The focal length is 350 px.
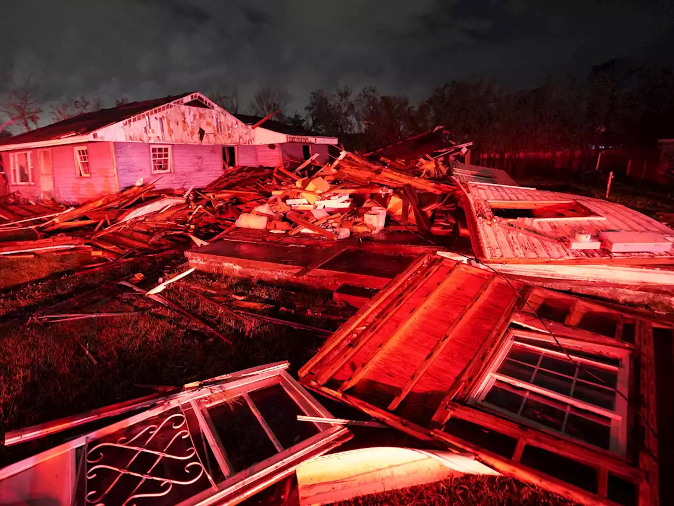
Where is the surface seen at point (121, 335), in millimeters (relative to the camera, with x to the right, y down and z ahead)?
(-3086, 1175, 4921)

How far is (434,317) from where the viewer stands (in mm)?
4538

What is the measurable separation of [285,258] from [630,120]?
32.8 meters

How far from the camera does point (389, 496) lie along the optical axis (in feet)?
9.34

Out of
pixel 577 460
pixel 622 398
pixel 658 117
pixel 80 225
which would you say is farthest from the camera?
pixel 658 117

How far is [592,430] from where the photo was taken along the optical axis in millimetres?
2940

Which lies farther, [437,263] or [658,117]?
[658,117]

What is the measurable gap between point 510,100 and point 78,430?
123ft

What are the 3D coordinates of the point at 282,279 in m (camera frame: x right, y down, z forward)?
(-1.05, 0.50, 6.73)

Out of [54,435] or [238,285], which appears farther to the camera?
[238,285]

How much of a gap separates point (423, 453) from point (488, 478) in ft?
1.97

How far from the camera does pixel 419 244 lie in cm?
747

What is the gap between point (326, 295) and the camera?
628cm

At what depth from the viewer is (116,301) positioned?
6.17 m

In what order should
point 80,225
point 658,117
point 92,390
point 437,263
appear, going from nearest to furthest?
point 92,390 → point 437,263 → point 80,225 → point 658,117

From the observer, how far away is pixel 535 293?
490cm

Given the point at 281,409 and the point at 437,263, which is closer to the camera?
the point at 281,409

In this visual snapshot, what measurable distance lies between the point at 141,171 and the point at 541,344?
48.6 ft

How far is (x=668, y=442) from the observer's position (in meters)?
2.69

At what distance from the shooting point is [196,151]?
16012 mm

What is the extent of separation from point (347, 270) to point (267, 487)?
3943 millimetres

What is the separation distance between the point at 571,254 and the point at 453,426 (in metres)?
4.22

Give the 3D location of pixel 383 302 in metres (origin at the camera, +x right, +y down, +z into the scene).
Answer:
(0.61, 0.66, 4.73)
